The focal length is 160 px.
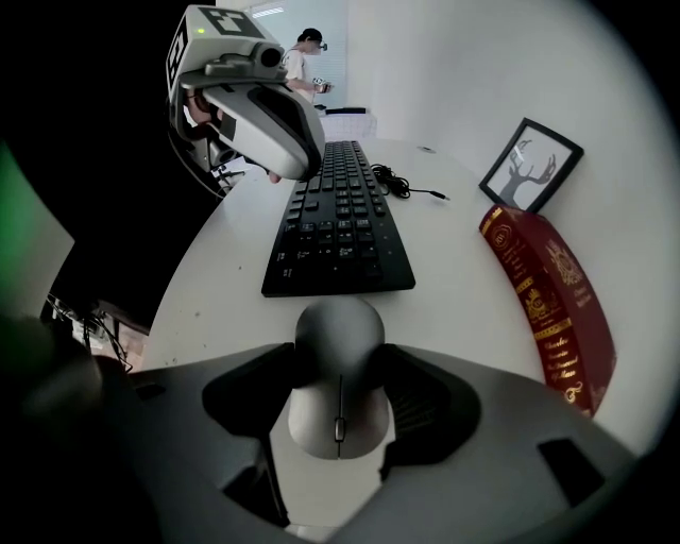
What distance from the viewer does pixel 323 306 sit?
107mm

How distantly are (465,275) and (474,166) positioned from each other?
0.427m

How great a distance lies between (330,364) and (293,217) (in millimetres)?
151

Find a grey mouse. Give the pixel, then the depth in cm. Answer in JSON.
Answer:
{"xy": [338, 388], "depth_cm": 7.8}

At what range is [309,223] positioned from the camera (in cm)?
16.5

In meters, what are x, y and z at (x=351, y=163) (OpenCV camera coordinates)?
(0.018, -0.190, 0.260)

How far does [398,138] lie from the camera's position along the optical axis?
0.836m

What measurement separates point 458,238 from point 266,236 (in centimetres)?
24.5

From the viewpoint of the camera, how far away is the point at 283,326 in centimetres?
12.2

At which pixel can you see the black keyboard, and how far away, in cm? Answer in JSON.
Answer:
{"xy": [340, 218], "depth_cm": 16.9}

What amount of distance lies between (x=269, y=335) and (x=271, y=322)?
1.1 cm

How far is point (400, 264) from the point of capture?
131mm

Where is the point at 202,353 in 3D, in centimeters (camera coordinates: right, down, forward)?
(-12.0, 7.4, 10.3)

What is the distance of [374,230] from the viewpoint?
15.6 cm

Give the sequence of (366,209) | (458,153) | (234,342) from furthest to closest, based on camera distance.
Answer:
(458,153) → (366,209) → (234,342)

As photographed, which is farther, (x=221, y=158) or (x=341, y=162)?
(x=341, y=162)

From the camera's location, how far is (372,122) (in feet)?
4.191

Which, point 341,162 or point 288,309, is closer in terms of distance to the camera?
point 288,309

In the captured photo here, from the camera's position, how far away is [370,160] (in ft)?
1.067
